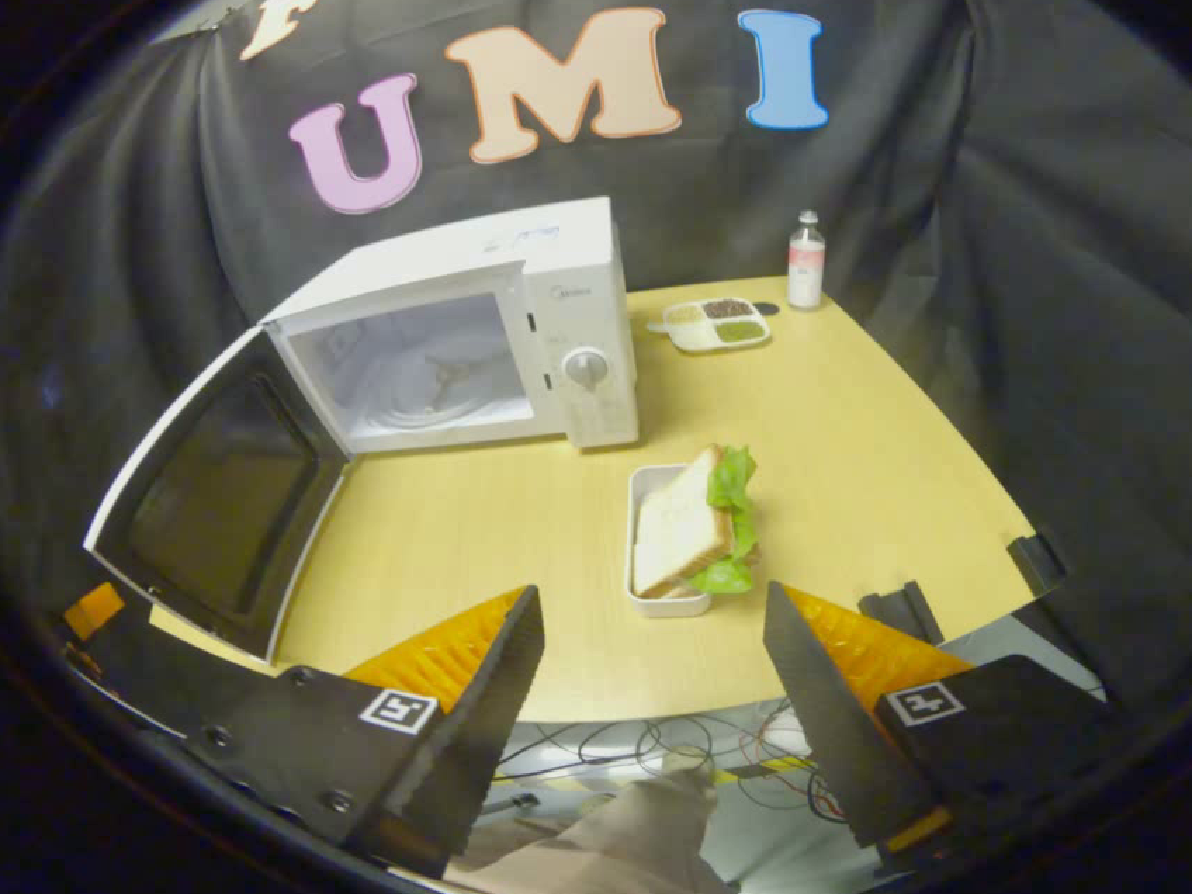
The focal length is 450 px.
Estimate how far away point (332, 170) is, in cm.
56.0
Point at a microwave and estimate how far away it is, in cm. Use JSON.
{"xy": [480, 322], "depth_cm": 70.5}
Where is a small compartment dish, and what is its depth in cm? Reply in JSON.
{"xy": [711, 322], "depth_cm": 71.3}
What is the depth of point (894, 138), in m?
0.627
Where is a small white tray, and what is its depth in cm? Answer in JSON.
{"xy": [672, 606], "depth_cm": 33.1}
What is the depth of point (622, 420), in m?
0.496
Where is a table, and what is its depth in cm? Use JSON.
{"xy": [846, 453], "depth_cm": 47.4}
